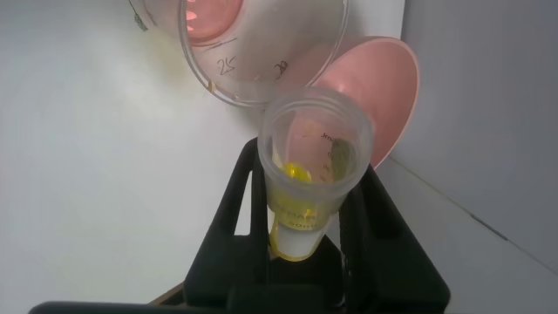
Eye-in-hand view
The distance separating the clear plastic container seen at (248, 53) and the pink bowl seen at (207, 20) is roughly 4 cm.
